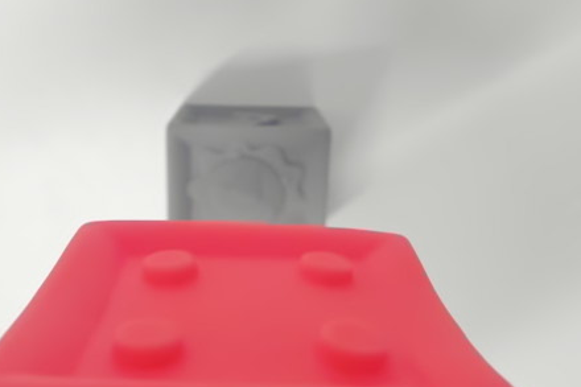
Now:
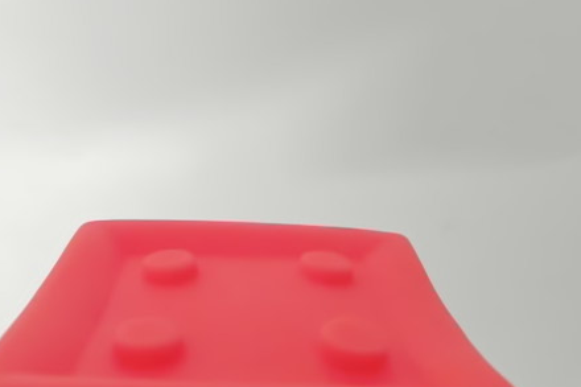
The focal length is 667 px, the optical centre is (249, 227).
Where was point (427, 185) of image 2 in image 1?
out of view
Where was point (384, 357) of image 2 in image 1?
on the gripper
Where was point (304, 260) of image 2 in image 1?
moved
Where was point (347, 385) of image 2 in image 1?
on the gripper
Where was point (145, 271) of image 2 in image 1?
moved
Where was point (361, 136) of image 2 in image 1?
out of view
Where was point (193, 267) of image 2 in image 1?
moved
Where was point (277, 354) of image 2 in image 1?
moved
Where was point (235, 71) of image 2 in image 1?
out of view
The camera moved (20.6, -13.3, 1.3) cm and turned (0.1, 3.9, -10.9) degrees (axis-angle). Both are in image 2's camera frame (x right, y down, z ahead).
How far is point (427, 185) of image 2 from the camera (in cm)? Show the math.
Match in image 1: out of view, so can't triangulate
Depth by eye ≈ 22.4 cm
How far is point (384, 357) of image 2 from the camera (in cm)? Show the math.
Match in image 1: it moves with the camera, so can't triangulate
Depth by eye ≈ 7.1 cm
